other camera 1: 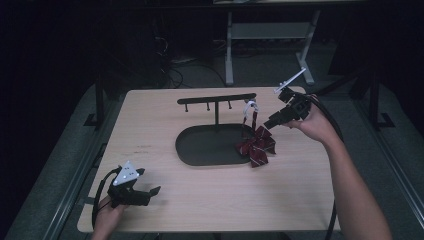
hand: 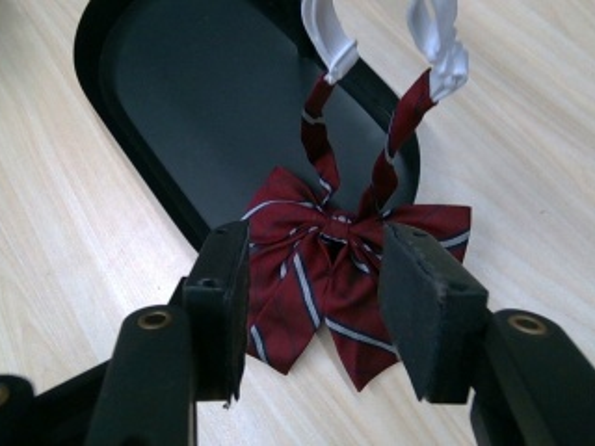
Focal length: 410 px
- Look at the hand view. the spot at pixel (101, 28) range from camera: 32 centimetres
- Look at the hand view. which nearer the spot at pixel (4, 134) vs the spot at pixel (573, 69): the spot at pixel (573, 69)
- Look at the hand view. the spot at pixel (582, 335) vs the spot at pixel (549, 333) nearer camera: the spot at pixel (549, 333)
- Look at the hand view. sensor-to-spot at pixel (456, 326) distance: 7 centimetres
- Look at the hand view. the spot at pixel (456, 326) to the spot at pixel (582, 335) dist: 21 centimetres
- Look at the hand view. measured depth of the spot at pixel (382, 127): 27 centimetres
